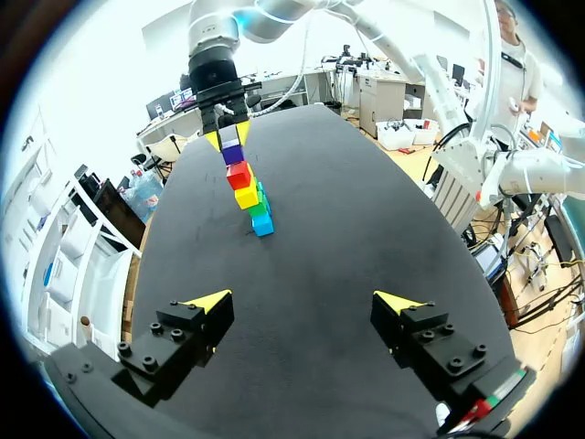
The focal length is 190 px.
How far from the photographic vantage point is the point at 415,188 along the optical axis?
0.375 m

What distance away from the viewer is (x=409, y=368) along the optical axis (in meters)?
0.174

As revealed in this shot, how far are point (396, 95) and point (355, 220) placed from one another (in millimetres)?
2097

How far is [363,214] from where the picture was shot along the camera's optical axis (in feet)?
1.145

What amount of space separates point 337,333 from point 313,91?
3.150 metres

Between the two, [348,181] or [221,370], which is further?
[348,181]

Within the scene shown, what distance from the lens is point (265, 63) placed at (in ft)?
6.638

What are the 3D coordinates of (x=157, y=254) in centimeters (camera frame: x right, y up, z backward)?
(-33.4, -7.2, -35.3)

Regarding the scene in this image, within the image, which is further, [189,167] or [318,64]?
[318,64]

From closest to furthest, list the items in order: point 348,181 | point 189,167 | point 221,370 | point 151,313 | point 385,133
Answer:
point 221,370, point 151,313, point 348,181, point 189,167, point 385,133

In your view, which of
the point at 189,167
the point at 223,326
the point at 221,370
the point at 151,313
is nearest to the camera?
the point at 223,326

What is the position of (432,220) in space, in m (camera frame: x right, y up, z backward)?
(0.258, 0.006, -0.316)

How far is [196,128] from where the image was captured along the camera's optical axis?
92.46 inches

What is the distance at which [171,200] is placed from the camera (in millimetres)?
474

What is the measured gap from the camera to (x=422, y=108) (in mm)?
1738

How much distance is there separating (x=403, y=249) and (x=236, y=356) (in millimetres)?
313

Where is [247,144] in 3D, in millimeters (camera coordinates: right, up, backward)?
(-187, 276, -608)

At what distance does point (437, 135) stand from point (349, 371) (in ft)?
8.680

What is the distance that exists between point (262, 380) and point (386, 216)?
344 millimetres

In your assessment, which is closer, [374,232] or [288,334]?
[288,334]

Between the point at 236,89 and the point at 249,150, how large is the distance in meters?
0.346

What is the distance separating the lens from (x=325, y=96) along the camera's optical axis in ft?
8.383

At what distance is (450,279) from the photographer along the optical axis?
23.9 cm
